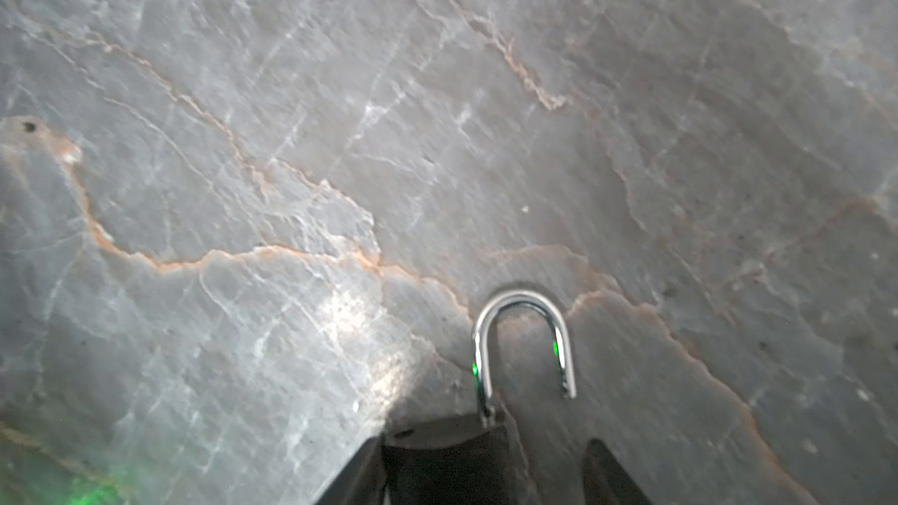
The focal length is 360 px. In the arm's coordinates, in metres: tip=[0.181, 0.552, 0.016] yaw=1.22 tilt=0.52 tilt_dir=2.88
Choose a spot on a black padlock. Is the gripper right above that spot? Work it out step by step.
Black padlock: at (449, 468)
Going straight down, the gripper lands at: (480, 454)
Gap right in the image ≈ -0.007 m
Gap up in the image ≈ 0.004 m
Image right, in the arm's axes = (cos(yaw), sin(yaw)) = (cos(1.22), sin(1.22)) = (0.344, 0.939)
Image up, in the arm's axes = (-sin(yaw), cos(yaw)) = (-0.939, 0.344)
Move = gap right × image right + gap up × image up = -0.007 × (0.344, 0.939) + 0.004 × (-0.939, 0.344) = (-0.006, -0.005) m
Target = tip + move = (0.181, 0.552) + (-0.006, -0.005) = (0.175, 0.547) m
Distance to move = √((-0.006)² + (-0.005)²) = 0.008 m
Lined up (within 0.02 m)? 0.008 < 0.02, so yes
